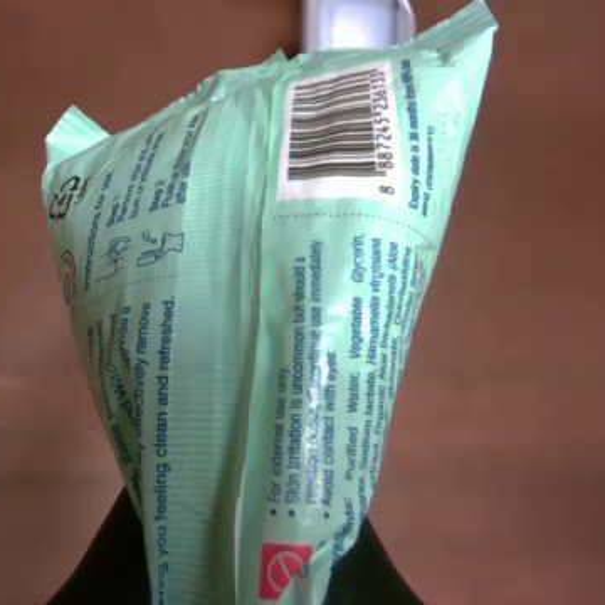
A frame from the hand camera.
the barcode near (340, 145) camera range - 0.08 meters.
